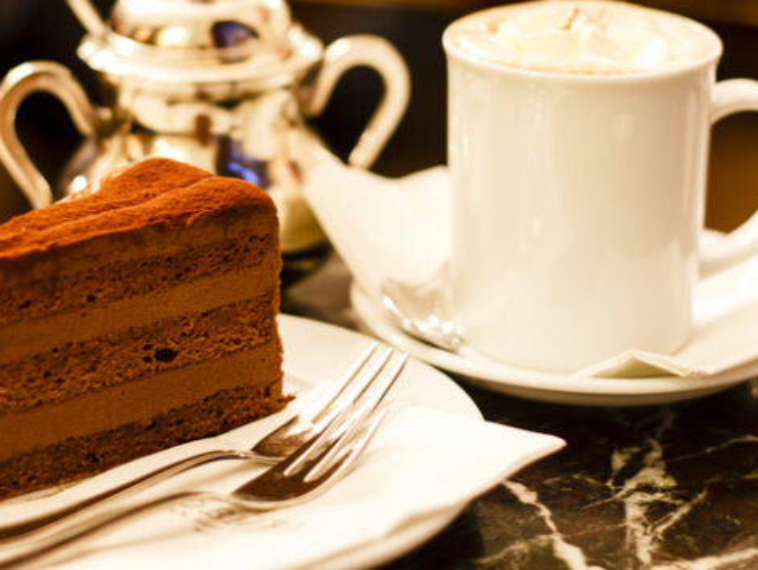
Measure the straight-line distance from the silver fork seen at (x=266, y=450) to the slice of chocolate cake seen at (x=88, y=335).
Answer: roughly 2.4 in
